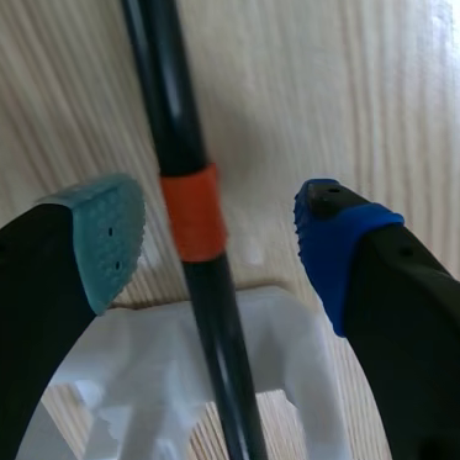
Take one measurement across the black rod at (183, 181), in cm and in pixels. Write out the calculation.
True span: about 1.2 cm
Edges: (160, 187), (215, 175)
Apparent span = sqrt((215 - 160)^2 + (187 - 175)^2) = 56 px
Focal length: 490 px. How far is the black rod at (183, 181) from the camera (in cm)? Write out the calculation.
Depth = focal length * true span / apparent span = 490 * 1.2 / 56 = 10.5 cm
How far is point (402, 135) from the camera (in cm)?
13.0
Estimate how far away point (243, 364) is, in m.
0.13
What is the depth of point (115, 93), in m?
0.12
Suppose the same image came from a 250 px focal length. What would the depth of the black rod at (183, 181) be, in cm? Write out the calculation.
Depth = focal length * true span / apparent span = 250 * 1.2 / 56 = 5.4 cm
